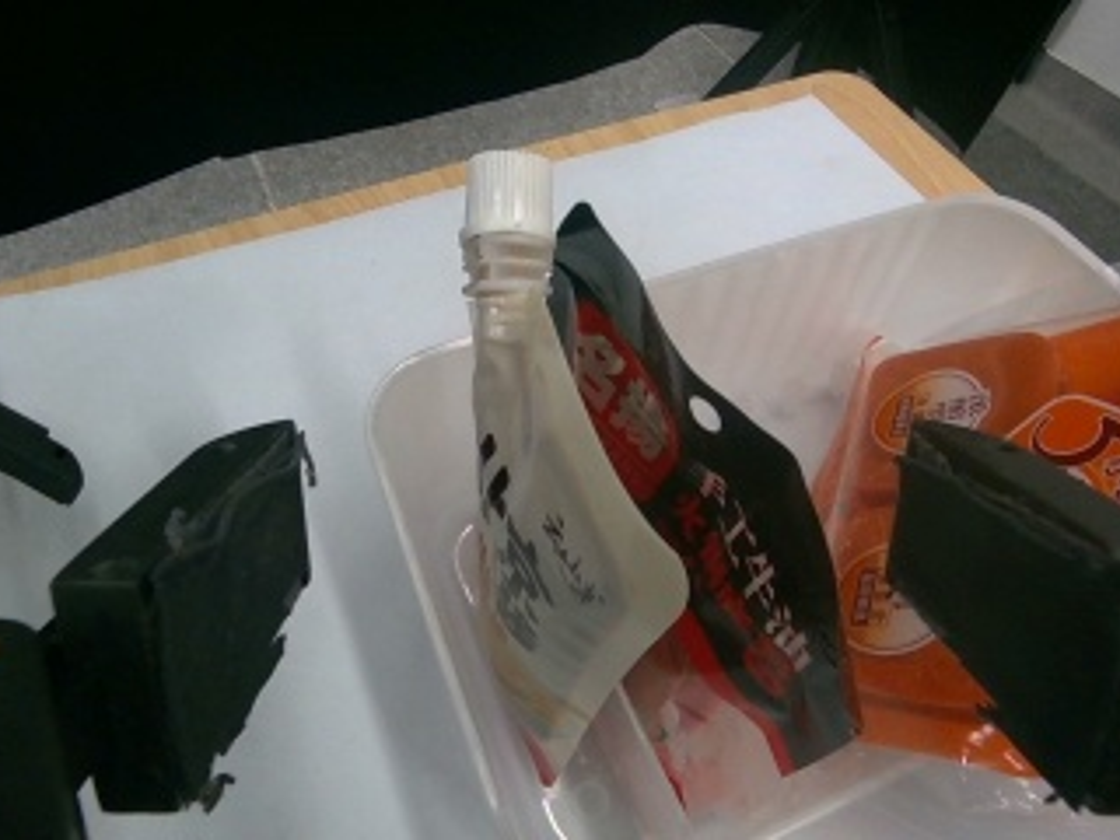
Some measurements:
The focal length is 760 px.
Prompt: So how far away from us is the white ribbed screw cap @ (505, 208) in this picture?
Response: 0.137 m

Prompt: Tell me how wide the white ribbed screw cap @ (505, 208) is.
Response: 0.015 m

